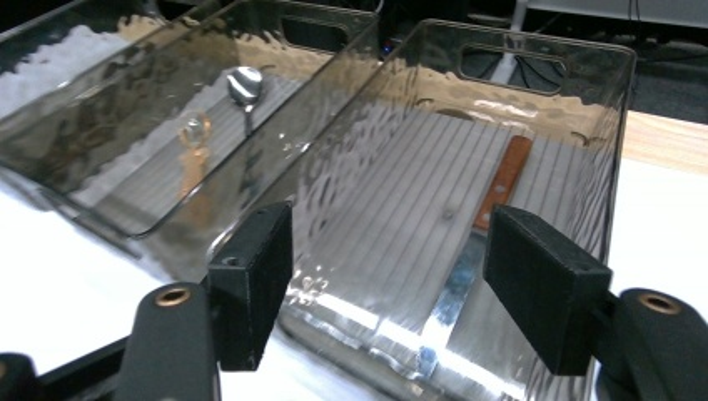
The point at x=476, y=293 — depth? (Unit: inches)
8.7
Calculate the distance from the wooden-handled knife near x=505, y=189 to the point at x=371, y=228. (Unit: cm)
10.0
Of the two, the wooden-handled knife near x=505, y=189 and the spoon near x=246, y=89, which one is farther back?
spoon
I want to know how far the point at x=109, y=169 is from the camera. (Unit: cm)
30.1
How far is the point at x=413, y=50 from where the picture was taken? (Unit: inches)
11.7
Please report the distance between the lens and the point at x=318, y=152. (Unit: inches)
8.6
